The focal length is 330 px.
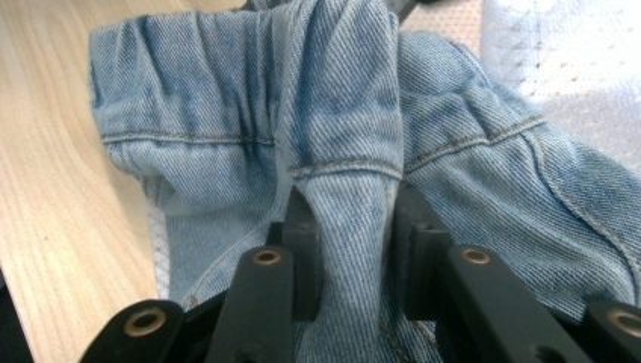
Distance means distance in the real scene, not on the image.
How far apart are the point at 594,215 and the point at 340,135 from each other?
0.241ft

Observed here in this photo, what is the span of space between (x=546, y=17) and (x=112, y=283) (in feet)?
1.034

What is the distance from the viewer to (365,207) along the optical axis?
0.081 m

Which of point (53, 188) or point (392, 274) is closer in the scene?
point (392, 274)

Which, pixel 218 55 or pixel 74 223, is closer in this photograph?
pixel 218 55

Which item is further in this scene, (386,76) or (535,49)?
(535,49)

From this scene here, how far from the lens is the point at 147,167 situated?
0.376 feet

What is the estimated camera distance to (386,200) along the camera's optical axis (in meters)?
0.085

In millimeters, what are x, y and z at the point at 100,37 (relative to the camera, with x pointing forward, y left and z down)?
(127, 85, -56)

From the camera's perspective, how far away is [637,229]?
0.288 feet

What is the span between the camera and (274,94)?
0.343 feet

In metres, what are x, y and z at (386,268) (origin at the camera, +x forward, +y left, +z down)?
(0.086, -0.017, 0.023)

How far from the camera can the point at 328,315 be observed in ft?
0.262

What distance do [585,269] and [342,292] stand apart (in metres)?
0.064

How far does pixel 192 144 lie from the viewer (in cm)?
11.1

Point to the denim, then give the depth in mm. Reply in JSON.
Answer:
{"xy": [227, 97], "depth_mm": 113}

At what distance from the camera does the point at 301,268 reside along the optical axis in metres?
0.075

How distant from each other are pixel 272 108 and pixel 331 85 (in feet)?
0.099
